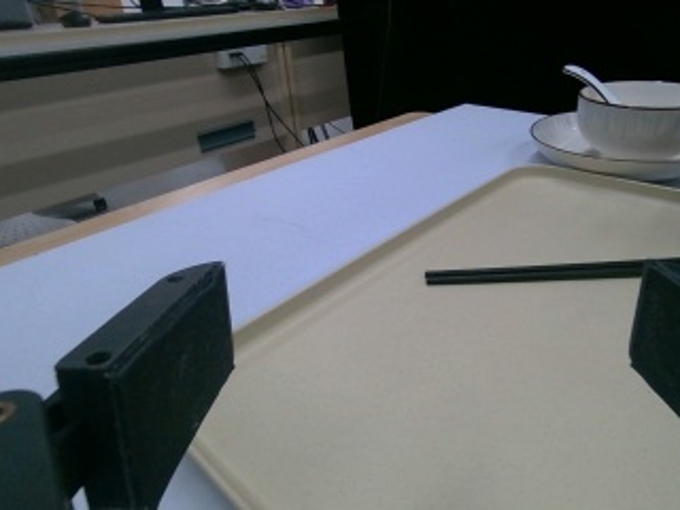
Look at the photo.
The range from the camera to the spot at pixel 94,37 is 107 cm.
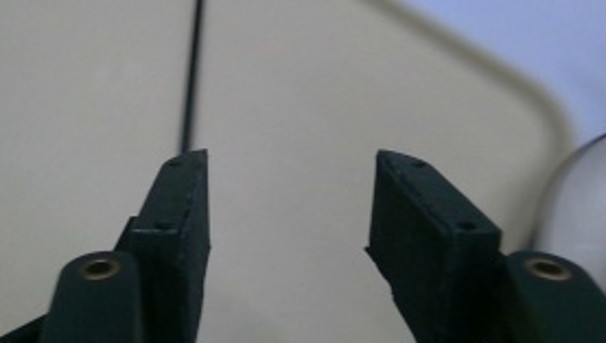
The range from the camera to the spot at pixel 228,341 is 16 cm.
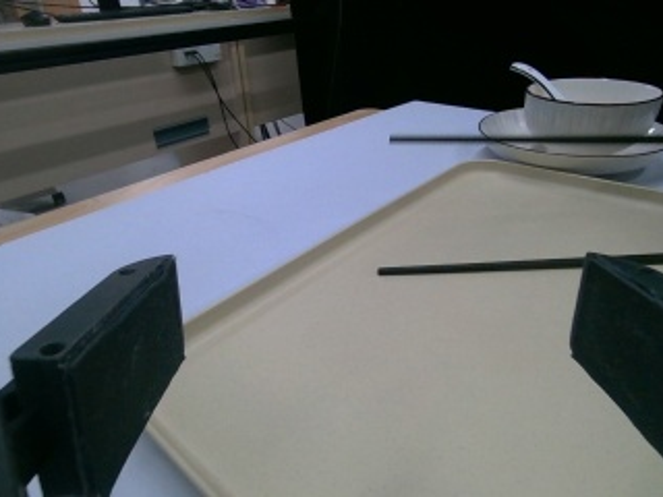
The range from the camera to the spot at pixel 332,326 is 25 cm.
